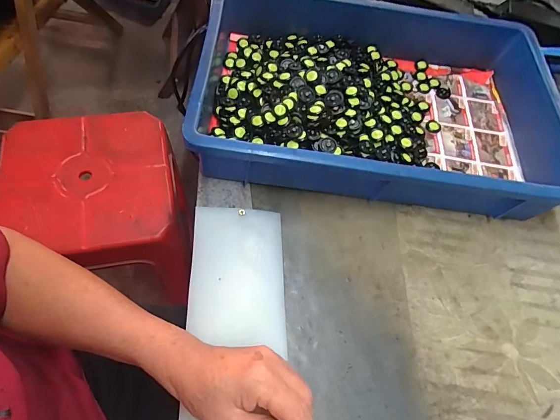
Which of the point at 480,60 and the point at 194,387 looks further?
the point at 480,60

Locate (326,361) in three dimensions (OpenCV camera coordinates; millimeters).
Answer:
(42, 143, 336)

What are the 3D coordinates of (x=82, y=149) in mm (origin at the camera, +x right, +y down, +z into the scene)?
(-338, -103, 584)

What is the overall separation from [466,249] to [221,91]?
34.3 cm

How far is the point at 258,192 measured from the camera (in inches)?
16.36

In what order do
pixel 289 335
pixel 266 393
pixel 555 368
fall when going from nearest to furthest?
pixel 266 393 < pixel 289 335 < pixel 555 368

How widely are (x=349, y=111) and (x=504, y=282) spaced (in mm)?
255

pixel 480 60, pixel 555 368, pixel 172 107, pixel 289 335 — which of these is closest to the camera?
pixel 289 335

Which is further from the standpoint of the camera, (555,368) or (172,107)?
(172,107)

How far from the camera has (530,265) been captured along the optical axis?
0.43 metres

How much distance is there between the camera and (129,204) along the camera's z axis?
21.77 inches

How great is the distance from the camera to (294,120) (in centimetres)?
41.6

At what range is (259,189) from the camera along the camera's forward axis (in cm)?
41.7

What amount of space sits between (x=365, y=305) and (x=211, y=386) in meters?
0.19

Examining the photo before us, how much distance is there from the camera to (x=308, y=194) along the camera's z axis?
1.392 ft

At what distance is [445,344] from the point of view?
36.6cm

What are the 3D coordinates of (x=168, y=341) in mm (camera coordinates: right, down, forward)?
(-88, 102, 267)

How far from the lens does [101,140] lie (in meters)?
0.60

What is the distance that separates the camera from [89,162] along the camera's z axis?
567mm

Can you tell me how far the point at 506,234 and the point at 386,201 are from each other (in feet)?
0.47

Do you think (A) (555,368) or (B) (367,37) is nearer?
(A) (555,368)

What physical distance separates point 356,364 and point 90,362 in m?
0.28

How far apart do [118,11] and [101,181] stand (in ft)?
3.59
